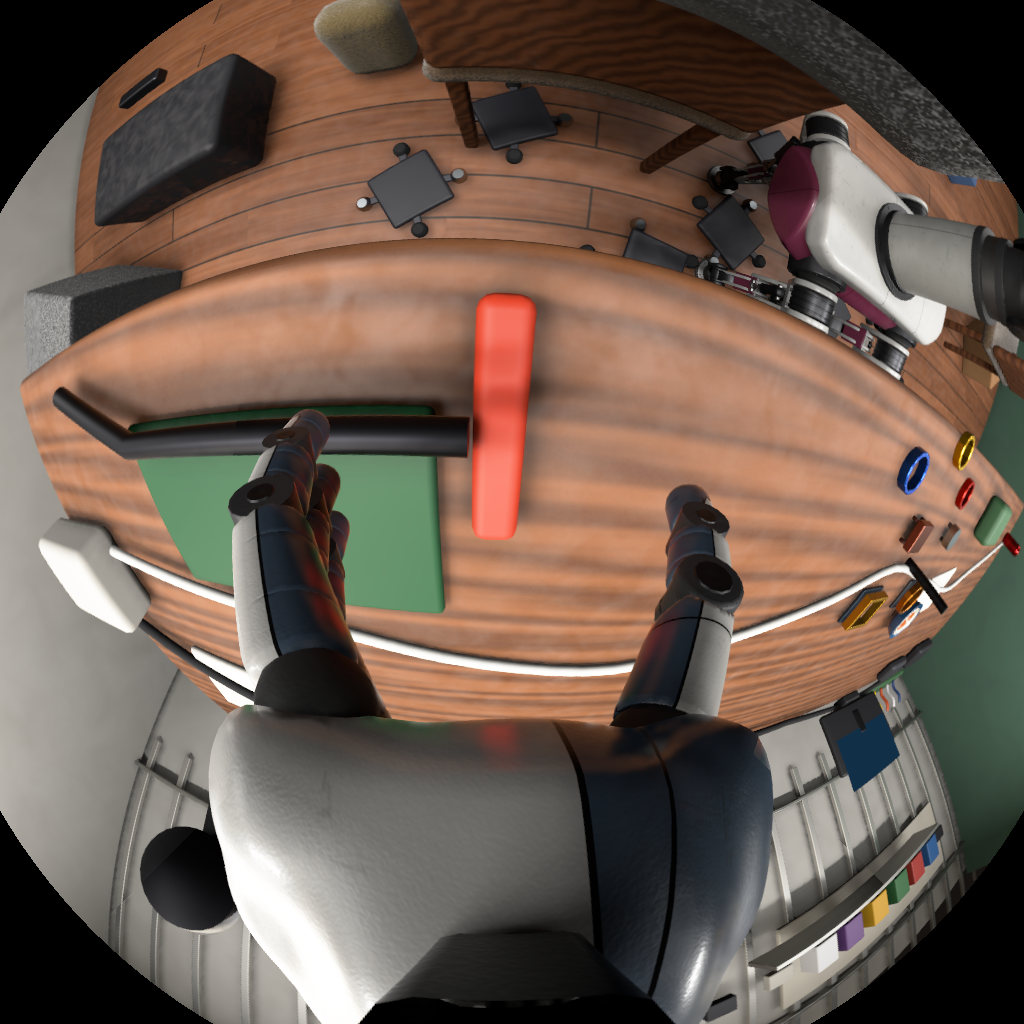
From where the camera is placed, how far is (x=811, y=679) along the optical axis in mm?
657

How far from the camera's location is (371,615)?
1.246 feet

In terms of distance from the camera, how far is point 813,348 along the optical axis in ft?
0.66

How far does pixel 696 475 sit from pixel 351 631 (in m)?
0.41

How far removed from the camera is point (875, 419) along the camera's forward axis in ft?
0.76

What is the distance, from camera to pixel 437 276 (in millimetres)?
186

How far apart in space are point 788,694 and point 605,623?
0.82 meters

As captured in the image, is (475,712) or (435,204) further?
(435,204)

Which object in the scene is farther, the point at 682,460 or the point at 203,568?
the point at 203,568

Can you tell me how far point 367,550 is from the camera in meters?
0.30

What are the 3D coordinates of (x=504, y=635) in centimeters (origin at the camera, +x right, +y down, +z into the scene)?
(-0.9, 14.5, 40.3)

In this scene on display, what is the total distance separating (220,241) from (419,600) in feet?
4.18

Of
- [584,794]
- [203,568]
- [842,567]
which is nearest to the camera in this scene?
[584,794]

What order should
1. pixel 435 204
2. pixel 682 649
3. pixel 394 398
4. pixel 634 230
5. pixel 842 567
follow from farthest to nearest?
pixel 634 230, pixel 435 204, pixel 842 567, pixel 394 398, pixel 682 649

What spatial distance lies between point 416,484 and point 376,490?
3.3 cm

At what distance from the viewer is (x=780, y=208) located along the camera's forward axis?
33.4 cm

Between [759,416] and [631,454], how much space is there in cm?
12.2

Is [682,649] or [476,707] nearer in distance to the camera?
[682,649]

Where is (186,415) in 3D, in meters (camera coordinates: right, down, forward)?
(-0.298, -0.088, 0.222)

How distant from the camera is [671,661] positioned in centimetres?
6.7

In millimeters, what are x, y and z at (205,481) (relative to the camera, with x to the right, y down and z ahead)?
(-288, -29, 248)

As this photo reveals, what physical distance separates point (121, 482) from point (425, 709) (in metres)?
0.59

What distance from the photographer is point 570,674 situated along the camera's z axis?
0.44 m
